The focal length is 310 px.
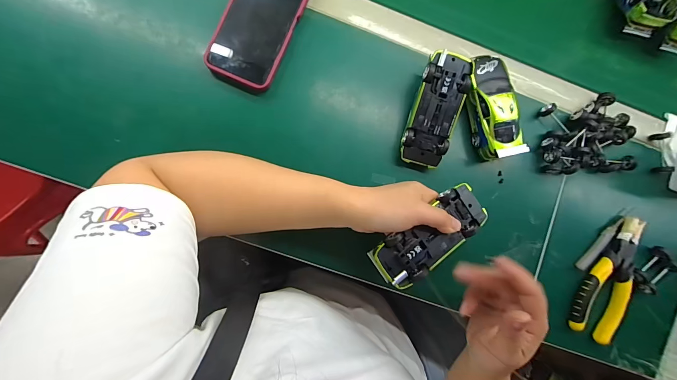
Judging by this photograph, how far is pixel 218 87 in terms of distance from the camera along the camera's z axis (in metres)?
0.38

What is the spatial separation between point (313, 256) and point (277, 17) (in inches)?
11.48

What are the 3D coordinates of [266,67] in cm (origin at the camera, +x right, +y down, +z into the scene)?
(-8.5, -14.4, 36.6)

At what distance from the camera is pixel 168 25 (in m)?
0.37

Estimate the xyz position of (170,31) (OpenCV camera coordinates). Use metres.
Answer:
(-0.201, -0.190, 0.372)

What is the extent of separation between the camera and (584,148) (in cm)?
39.9

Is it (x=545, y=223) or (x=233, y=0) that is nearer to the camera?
(x=233, y=0)

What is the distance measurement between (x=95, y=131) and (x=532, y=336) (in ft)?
1.66

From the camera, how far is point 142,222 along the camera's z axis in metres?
0.23

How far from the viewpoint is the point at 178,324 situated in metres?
0.20

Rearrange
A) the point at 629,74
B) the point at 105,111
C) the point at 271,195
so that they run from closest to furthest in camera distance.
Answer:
the point at 271,195 → the point at 105,111 → the point at 629,74

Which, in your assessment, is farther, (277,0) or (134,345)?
(277,0)

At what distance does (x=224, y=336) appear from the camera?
23.7cm

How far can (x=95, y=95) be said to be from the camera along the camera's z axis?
1.183ft

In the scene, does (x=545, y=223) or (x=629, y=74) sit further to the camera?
(x=629, y=74)

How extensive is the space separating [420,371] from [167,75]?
0.53m

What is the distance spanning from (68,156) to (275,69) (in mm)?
262

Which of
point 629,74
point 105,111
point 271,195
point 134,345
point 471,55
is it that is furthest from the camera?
point 629,74

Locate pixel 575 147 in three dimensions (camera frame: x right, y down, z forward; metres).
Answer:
(0.310, -0.056, 0.407)

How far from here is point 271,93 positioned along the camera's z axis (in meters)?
0.38

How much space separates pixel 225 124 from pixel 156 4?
165 mm

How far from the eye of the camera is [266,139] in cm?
38.2

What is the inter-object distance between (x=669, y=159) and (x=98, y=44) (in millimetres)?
730
